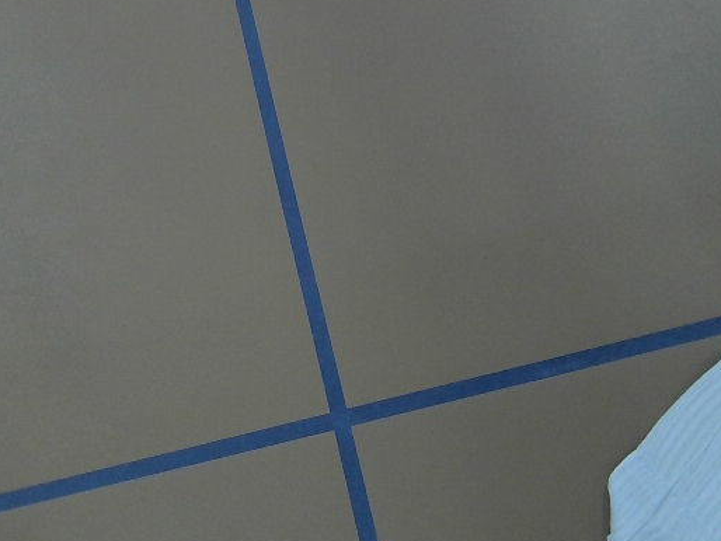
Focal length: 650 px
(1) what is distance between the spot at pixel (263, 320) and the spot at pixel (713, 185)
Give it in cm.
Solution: The distance separating the spot at pixel (263, 320) and the spot at pixel (713, 185) is roughly 28.2 cm.
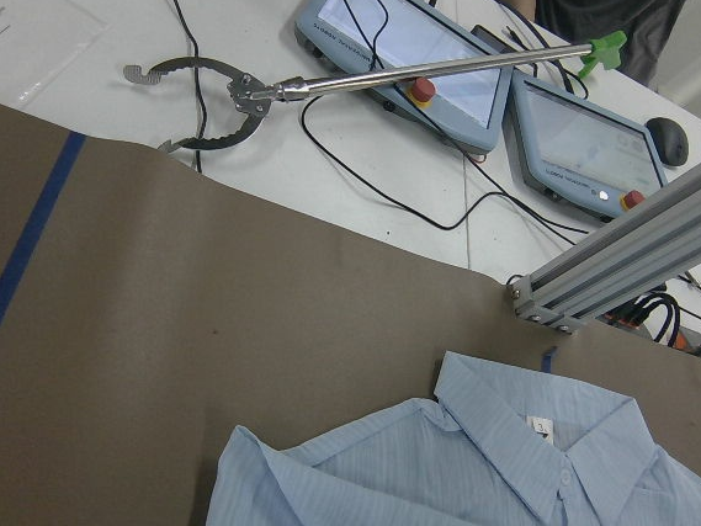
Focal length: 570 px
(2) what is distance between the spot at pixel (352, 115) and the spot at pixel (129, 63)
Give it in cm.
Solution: The distance separating the spot at pixel (352, 115) and the spot at pixel (129, 63) is roughly 25.5 cm.
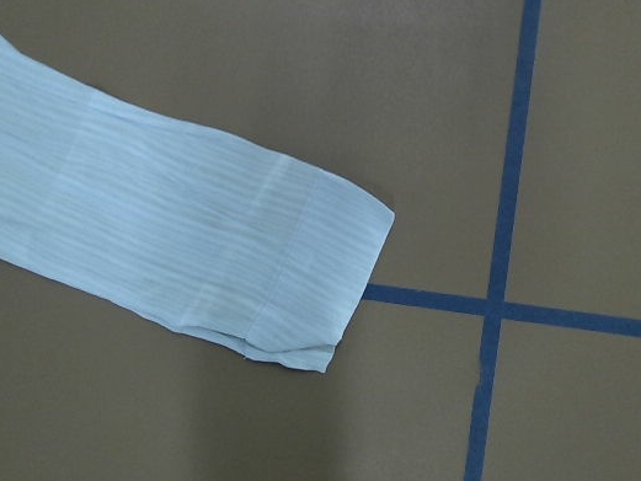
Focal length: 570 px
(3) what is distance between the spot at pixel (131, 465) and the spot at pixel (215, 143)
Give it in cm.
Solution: The distance separating the spot at pixel (131, 465) and the spot at pixel (215, 143) is roughly 19.9 cm.
